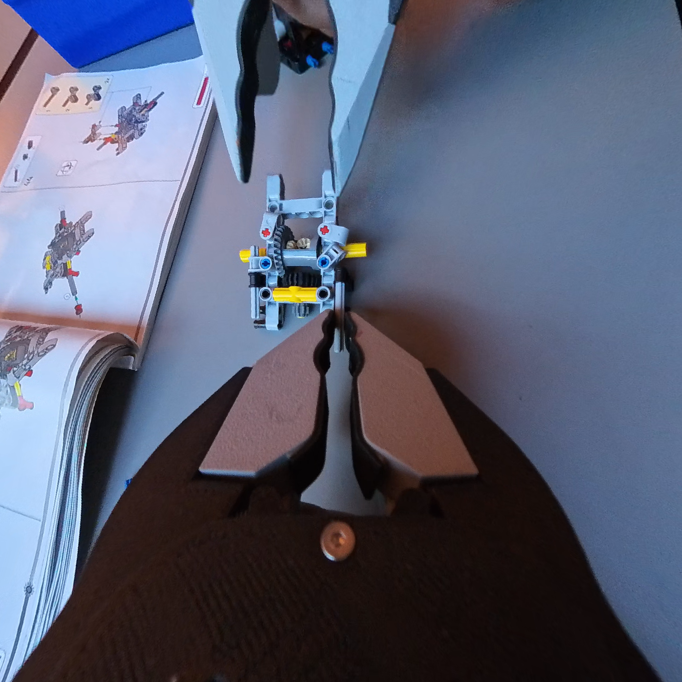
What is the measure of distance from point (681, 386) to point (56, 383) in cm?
29.4

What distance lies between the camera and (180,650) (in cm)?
3.9

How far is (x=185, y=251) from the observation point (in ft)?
0.650

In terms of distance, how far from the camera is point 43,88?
0.893ft

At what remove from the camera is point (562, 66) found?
18.1 centimetres

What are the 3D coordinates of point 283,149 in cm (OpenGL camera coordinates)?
(-4.1, 13.8, -20.7)

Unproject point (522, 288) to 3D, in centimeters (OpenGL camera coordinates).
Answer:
(9.4, 2.7, -14.9)

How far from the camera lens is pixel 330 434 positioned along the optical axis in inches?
5.78

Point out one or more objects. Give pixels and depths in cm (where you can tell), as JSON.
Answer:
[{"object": "grey model", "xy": [295, 258], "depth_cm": 15.0}, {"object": "thin grey rod", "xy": [339, 324]}, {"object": "open booklet", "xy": [92, 184], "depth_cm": 22.8}, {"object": "table", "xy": [516, 221], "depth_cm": 15.9}]

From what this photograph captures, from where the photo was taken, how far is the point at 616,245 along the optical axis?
14.6 centimetres

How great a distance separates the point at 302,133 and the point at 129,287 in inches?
6.40

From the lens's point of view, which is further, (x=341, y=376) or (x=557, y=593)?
(x=341, y=376)

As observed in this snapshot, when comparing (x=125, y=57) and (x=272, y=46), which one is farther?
(x=125, y=57)

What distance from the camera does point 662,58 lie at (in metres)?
0.170

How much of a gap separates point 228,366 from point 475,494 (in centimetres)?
14.4

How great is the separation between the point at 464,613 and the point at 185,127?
1.025 ft

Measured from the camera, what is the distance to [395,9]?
10.8 centimetres

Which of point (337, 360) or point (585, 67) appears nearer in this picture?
point (337, 360)
